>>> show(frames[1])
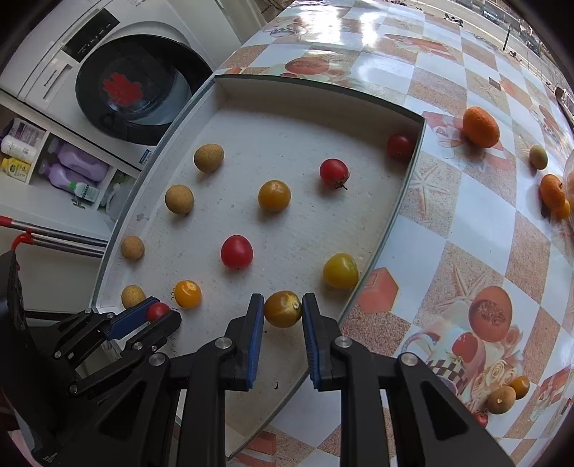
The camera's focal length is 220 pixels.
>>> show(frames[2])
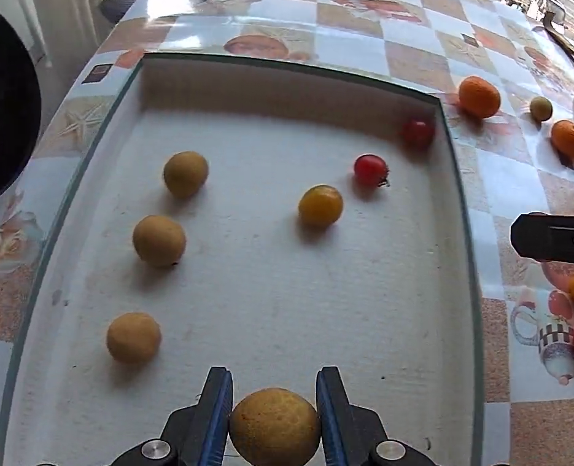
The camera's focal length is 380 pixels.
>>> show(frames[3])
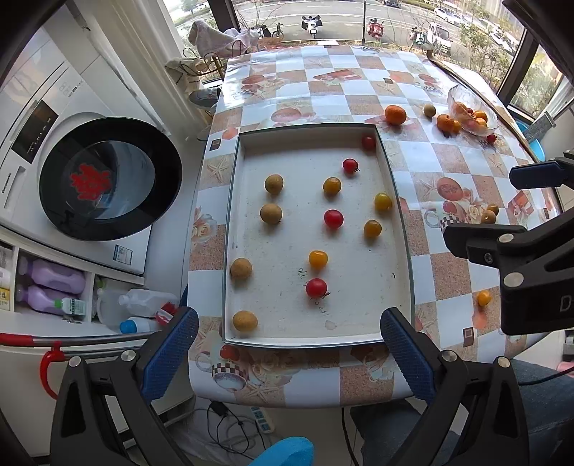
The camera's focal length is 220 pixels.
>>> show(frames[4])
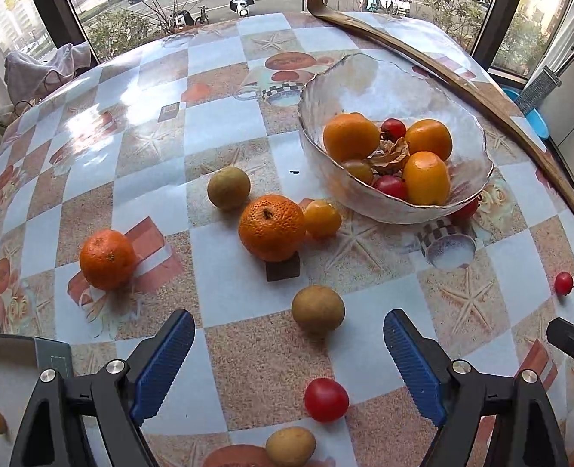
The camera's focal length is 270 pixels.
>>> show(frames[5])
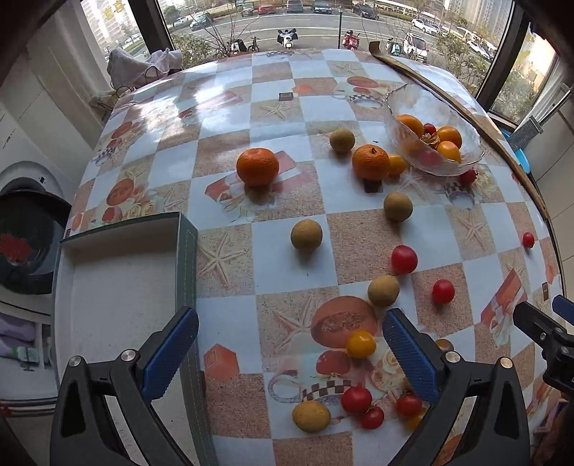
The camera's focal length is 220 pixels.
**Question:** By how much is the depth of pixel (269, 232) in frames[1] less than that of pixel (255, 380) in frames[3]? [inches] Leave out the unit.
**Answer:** 2.8

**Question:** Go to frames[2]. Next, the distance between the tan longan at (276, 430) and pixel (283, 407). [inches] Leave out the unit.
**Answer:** 0.3

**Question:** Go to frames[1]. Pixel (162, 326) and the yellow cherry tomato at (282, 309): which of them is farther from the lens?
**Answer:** pixel (162, 326)

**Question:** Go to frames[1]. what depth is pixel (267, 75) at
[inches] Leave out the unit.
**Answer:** 6.1

